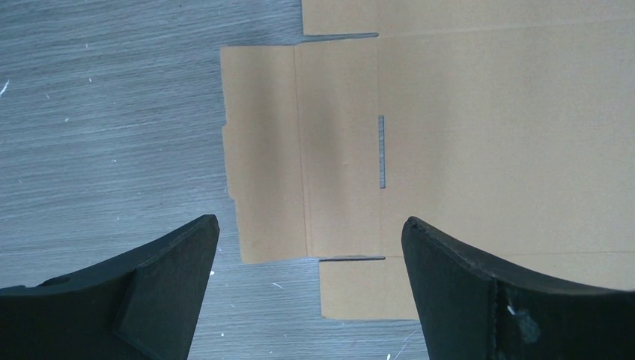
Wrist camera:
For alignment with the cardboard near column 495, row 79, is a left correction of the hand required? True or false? False
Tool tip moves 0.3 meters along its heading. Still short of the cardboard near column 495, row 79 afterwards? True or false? False
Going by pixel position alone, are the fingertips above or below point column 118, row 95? Below
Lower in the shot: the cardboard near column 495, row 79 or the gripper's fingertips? The gripper's fingertips
